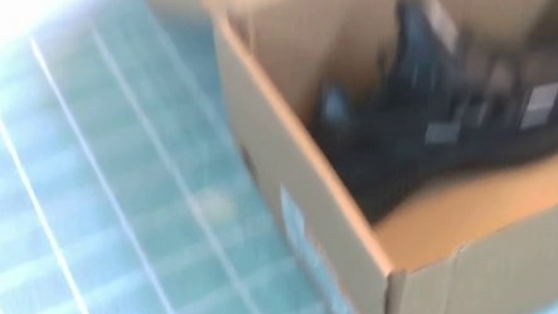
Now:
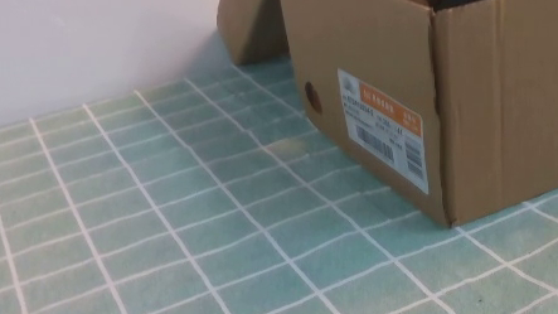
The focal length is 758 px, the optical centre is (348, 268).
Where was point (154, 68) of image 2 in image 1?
[55, 29]
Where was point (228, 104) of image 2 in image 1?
[147, 103]
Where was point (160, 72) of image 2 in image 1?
[62, 32]
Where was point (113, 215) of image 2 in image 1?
[34, 305]
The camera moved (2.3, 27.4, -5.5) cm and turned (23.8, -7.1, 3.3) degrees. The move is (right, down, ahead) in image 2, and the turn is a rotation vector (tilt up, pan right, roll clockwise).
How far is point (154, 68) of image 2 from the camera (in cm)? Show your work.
Match in image 1: (55, 29)
Lens distortion: small
Corrected for the turn = (55, 29) rotated by (-23.8, 7.1, -3.3) degrees = (164, 368)
Shift in y = 368 - 68 = 300 px
Pixels from centre = 368 - 268 = 100 px
Depth = (focal length * move down - pixels from centre * move ahead) / shift = (758 * 27.4 - 100 * (-5.5)) / 300 = (20769.2 - (-550)) / 300 = 21319.2 / 300 = 71.1 cm
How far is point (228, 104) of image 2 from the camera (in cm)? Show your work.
Match in image 1: (147, 103)
Lens distortion: small
Corrected for the turn = (147, 103) rotated by (-23.8, 7.1, -3.3) degrees = (246, 432)
Shift in y = 432 - 104 = 328 px
Pixels from centre = 432 - 268 = 164 px
Depth = (focal length * move down - pixels from centre * move ahead) / shift = (758 * 27.4 - 164 * (-5.5)) / 328 = (20769.2 - (-902)) / 328 = 21671.2 / 328 = 66.1 cm
